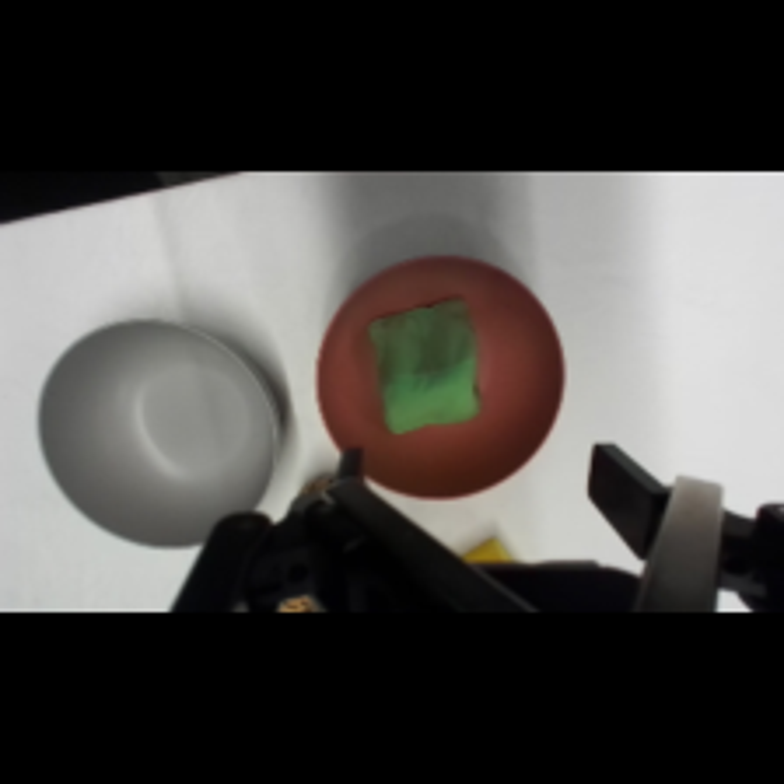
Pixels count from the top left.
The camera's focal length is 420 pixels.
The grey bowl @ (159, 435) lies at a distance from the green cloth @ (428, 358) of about 239 mm.
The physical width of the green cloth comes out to 74 mm.
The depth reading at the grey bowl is 361 mm.
